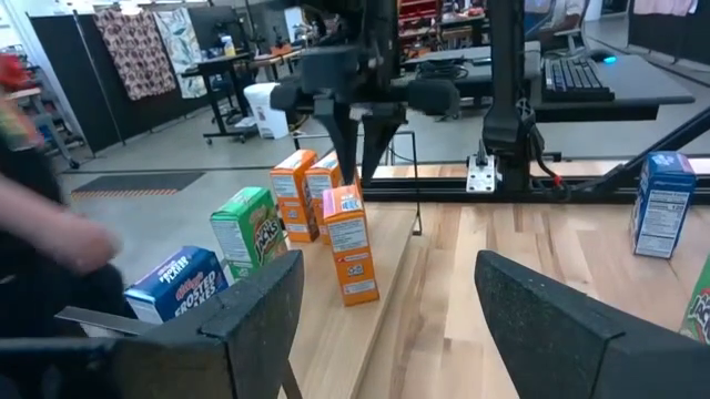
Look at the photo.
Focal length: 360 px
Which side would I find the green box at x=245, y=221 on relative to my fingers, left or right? left
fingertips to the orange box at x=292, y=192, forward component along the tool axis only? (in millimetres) 395
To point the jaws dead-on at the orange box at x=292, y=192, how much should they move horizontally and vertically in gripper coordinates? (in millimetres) left 106, down 107
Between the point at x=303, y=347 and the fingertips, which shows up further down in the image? the point at x=303, y=347
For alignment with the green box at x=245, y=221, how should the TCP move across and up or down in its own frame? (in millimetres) left 141, down 106
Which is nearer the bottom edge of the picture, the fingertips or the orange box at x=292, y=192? the fingertips
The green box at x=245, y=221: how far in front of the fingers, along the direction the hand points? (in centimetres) 28.7
